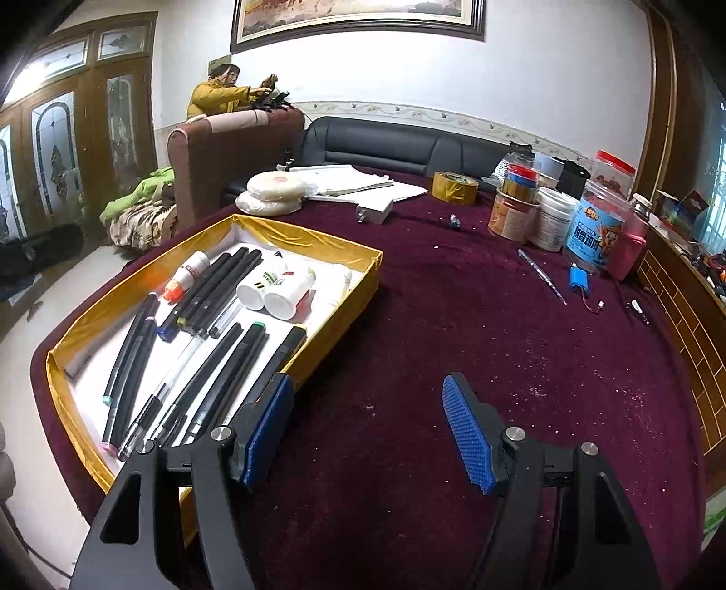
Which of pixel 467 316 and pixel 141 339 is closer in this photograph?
pixel 141 339

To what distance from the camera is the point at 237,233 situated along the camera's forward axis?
0.35 meters

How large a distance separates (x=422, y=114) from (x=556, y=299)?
5.129 ft

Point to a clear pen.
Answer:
(177, 366)

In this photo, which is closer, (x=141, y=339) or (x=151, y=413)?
(x=151, y=413)

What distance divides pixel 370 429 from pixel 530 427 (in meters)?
0.13

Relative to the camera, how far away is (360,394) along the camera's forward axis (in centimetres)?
20.4

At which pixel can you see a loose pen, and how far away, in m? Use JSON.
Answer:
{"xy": [542, 277], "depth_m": 0.352}

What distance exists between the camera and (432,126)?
1.40m

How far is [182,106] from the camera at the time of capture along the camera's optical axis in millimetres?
1771

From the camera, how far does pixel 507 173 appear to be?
1.293 feet

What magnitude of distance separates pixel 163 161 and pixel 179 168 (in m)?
2.12

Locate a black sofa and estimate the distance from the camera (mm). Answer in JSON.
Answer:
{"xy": [399, 145], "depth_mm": 1329}

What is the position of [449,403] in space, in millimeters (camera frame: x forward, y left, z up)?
(104, -34, -39)

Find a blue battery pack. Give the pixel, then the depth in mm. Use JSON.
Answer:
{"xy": [579, 277], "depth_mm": 345}

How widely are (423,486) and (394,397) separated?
0.07m

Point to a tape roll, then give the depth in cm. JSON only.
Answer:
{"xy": [454, 186], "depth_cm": 53.6}

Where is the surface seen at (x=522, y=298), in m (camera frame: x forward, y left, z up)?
(0.313, -0.200, 0.010)

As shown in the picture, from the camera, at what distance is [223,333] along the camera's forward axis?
0.761 ft

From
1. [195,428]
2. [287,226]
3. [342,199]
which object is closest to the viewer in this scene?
[195,428]

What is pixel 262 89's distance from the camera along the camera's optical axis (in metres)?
1.22

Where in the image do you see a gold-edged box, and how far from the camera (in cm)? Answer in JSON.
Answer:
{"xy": [359, 291], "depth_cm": 24.6}

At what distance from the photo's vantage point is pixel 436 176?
22.35 inches
